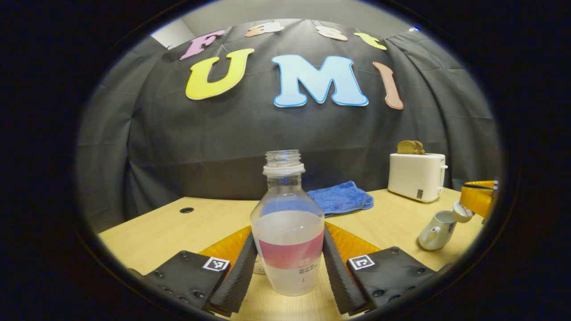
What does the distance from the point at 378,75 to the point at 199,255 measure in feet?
2.80

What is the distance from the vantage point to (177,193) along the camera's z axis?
20.77 inches

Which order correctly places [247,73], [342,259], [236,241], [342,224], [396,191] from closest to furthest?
[342,259] → [236,241] → [342,224] → [396,191] → [247,73]

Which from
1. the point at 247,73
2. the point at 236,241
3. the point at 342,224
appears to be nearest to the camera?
the point at 236,241

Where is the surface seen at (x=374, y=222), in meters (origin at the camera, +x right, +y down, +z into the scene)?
(0.218, 0.167, 0.273)

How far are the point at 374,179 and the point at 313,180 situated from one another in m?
0.27

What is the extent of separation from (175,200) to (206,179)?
0.24m

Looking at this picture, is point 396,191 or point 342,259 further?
point 396,191

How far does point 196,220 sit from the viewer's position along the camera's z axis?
34.1cm

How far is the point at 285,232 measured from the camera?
3.41 inches

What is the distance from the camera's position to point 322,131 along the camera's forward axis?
1.595 feet

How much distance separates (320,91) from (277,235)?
0.55 m

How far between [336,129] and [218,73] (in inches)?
23.18

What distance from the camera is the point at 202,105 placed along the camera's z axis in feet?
1.57

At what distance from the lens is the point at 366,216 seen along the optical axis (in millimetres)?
314

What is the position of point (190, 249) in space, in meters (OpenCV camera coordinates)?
(-0.204, 0.211, 0.197)

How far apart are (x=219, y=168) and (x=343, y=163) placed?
0.47m

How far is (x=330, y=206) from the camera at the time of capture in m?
0.37

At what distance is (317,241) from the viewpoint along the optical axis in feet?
0.30

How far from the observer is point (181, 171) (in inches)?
20.02

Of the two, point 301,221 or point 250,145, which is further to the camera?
point 250,145

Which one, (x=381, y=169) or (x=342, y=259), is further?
(x=381, y=169)

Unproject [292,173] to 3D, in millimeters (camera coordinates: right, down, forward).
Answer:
(5, 9, 102)
